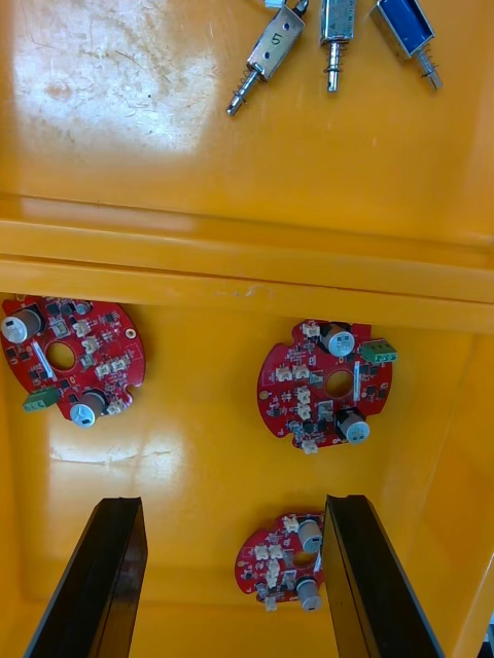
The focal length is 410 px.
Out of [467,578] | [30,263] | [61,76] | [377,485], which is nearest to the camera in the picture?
[30,263]

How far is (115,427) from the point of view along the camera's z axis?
0.270 m

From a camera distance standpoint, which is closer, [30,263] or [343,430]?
[30,263]

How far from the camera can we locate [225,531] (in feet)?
0.991

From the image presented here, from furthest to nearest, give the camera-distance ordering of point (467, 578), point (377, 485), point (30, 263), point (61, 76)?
point (377, 485), point (467, 578), point (61, 76), point (30, 263)

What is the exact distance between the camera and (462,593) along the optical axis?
0.256m

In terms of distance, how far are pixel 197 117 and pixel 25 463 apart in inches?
9.90

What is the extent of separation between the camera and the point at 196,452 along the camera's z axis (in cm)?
27.8

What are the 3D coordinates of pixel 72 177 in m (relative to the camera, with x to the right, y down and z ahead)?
(-0.091, -0.078, 0.222)

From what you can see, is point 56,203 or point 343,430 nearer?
point 56,203

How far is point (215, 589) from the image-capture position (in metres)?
0.321

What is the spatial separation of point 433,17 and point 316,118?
0.244 feet

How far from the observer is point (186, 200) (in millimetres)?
228

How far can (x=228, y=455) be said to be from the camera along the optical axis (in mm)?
280

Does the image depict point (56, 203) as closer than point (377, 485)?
Yes

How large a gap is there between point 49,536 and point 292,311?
0.863ft

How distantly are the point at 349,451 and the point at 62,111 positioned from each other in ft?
0.904

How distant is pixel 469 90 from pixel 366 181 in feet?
0.228

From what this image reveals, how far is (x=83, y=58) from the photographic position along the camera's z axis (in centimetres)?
20.4

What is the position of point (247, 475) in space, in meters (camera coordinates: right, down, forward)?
(0.007, 0.111, 0.286)

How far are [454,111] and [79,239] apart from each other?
8.13 inches

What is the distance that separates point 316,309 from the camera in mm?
183

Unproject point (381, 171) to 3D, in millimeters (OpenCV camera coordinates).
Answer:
(81, -83, 226)
